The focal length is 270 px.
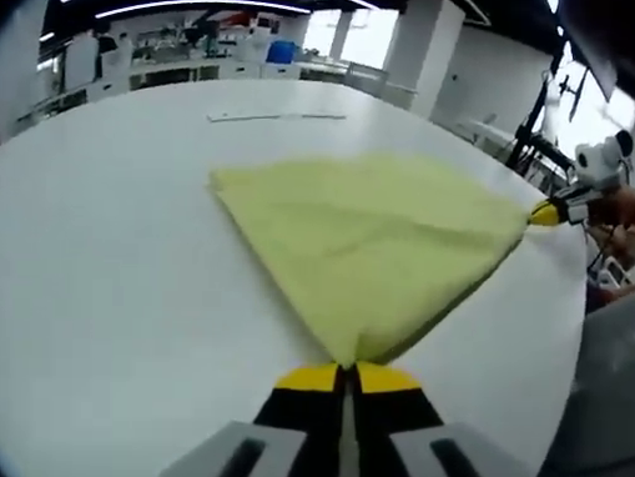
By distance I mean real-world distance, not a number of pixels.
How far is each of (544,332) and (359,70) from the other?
2954mm

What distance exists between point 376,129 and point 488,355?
1.667 feet

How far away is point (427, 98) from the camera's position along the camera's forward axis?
12.628 feet

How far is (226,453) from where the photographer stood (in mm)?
48

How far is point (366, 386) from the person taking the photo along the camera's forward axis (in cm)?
8.5

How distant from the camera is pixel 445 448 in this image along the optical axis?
0.05 metres

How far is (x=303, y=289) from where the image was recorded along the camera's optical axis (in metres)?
0.15

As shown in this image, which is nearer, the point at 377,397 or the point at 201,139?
the point at 377,397

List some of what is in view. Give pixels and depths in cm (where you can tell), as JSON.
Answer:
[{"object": "white bench", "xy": [84, 271]}, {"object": "yellow garment", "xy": [369, 240], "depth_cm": 19.8}]

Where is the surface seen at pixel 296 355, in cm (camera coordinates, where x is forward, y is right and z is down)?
(13.1, -1.2, 6.2)

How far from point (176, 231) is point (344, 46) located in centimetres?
682.8

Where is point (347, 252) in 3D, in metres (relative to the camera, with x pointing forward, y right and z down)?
(0.184, 0.021, 0.010)

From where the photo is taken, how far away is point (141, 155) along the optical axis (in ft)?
0.93

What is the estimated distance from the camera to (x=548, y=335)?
0.16 metres

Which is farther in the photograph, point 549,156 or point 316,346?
point 549,156

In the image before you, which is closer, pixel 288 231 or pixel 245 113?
pixel 288 231

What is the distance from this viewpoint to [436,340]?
149mm

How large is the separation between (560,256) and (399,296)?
0.35m
